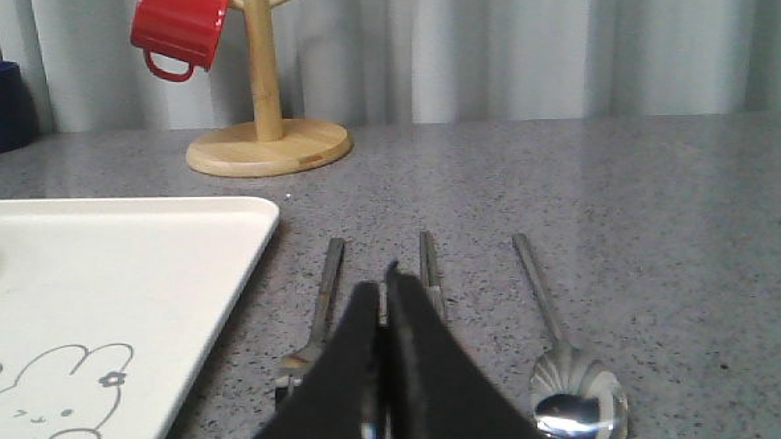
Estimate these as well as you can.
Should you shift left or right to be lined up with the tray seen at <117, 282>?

Hmm, left.

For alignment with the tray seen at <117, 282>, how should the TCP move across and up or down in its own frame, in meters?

You'd move 0.153m to the left and 0.133m down.

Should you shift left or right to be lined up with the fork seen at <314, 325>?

Hmm, left.

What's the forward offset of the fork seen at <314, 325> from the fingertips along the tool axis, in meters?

0.172m along the approach axis.

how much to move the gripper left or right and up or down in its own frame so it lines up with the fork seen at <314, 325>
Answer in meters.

Move the gripper 0.034m to the left and 0.124m down.

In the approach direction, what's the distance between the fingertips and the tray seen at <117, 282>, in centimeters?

The tray seen at <117, 282> is 22.6cm ahead.

